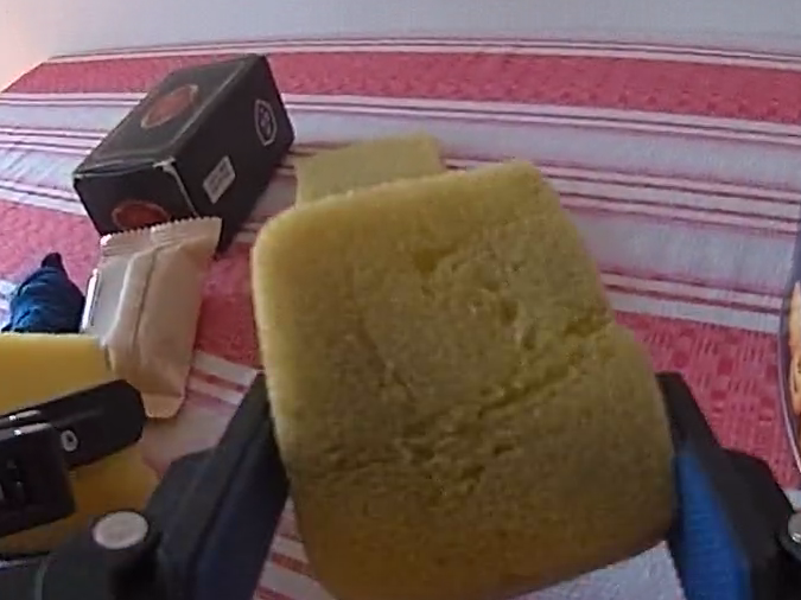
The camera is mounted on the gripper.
Does the yellow sponge seen at (468, 417) fit in 76 millimetres of space side to side?
a: No b: Yes
b
Give me the direct distance from the yellow sponge seen at (468, 417) to the black box seen at (210, 134).
a: 126 millimetres b: 208 millimetres c: 76 millimetres
b
What's the distance from my viewpoint to the yellow sponge seen at (468, 417)?
a: 95 millimetres b: 187 millimetres c: 48 millimetres
a
